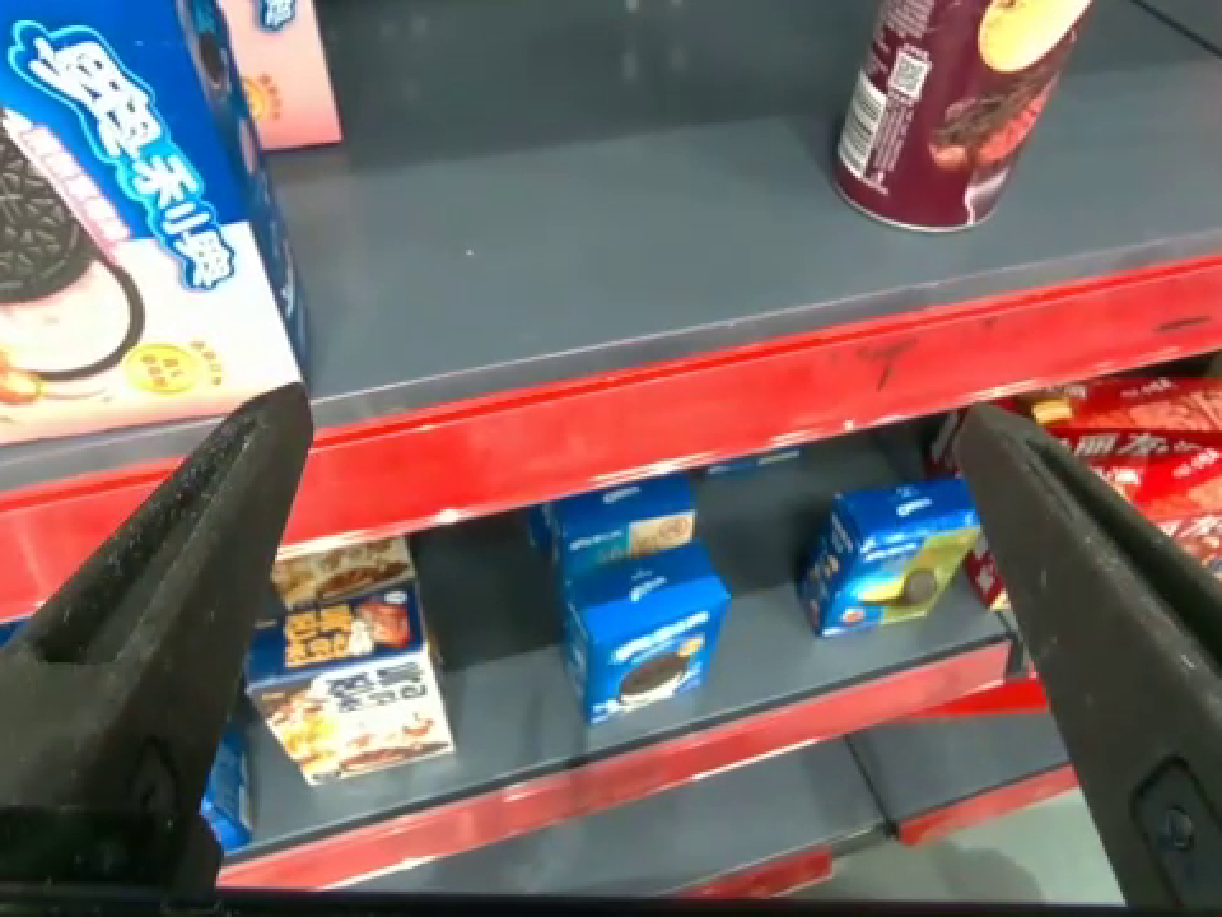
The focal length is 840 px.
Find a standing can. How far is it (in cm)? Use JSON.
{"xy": [950, 103], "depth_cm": 28.3}
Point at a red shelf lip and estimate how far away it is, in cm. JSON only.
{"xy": [775, 383], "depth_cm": 29.8}
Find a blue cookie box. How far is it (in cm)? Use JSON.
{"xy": [8, 217], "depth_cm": 19.7}
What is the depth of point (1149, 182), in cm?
34.0
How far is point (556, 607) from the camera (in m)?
0.68
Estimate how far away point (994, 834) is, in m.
1.05
